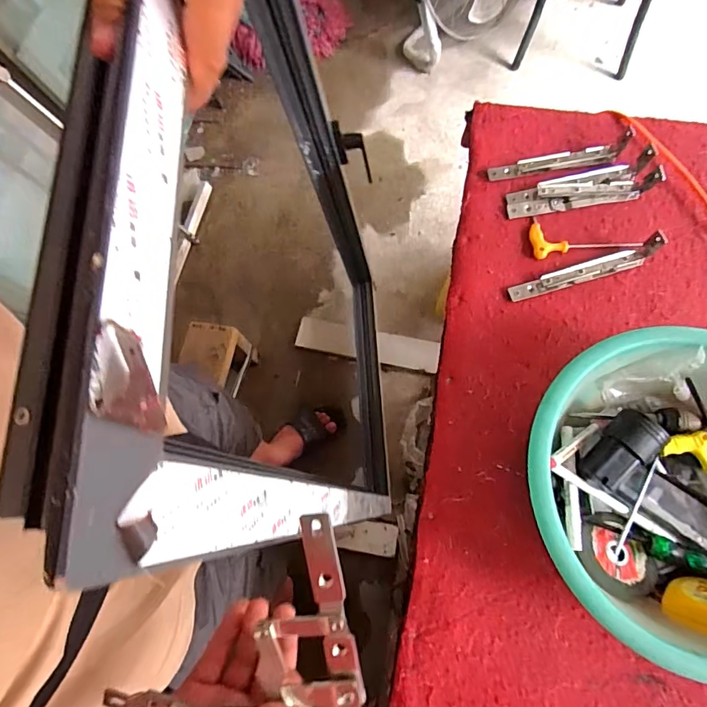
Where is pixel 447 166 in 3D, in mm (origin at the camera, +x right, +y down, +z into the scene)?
(346, -689, 1696)

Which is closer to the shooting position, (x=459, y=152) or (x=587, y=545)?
(x=587, y=545)

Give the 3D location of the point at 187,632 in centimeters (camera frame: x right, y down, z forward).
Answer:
(-17.3, 29.2, 48.1)

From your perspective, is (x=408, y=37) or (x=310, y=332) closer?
(x=310, y=332)

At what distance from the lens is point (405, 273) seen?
1.58 metres

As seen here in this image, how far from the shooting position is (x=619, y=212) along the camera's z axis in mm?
657

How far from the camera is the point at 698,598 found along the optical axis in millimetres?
450

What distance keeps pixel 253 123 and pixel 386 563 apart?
1.72m

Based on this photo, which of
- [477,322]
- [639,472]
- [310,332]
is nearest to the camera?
[639,472]

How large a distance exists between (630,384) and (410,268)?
1.08 metres

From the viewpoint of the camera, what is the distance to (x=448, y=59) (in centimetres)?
184.2

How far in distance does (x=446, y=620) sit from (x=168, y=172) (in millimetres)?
503

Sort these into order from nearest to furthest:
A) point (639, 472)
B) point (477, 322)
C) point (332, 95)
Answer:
point (639, 472), point (477, 322), point (332, 95)

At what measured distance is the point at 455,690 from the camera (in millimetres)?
483

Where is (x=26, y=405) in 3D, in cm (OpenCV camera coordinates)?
(-13.9, 2.2, 19.5)

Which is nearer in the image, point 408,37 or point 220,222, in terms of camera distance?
point 220,222

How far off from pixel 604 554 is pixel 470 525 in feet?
0.46

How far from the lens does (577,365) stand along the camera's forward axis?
0.48 metres

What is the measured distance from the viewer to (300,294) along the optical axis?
163.5 centimetres

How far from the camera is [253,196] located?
5.629 ft

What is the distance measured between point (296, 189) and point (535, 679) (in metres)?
1.61

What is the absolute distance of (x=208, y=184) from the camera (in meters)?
1.69

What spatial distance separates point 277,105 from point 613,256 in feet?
5.33
